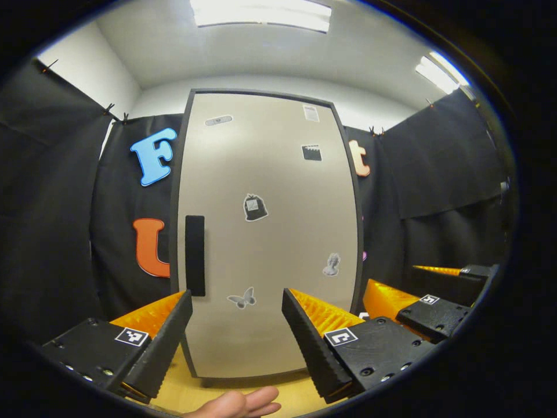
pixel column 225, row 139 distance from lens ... 32.6 centimeters
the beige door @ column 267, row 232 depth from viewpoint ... 30.5 centimeters
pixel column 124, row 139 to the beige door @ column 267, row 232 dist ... 102.0 centimeters
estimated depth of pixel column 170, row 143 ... 77.0 centimeters
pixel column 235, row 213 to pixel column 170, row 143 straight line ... 77.4 centimeters
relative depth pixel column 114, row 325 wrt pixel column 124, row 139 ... -64.1 centimeters
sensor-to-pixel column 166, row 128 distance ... 78.1 centimeters
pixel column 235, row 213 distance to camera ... 29.6 centimeters
